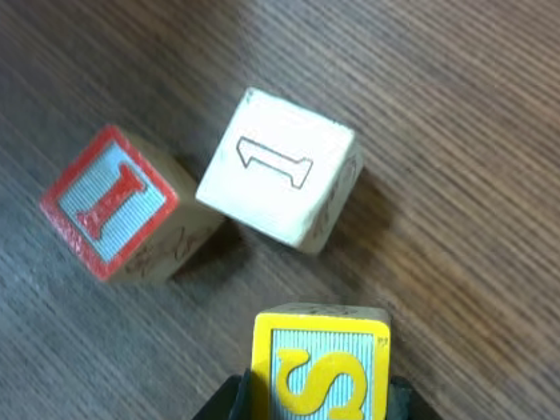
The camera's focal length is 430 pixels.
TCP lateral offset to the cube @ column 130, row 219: left 0.047 meters
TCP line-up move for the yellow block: right 0.000 meters / up 0.009 meters
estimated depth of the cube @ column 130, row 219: 0.106 meters
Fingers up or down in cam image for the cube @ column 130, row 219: up
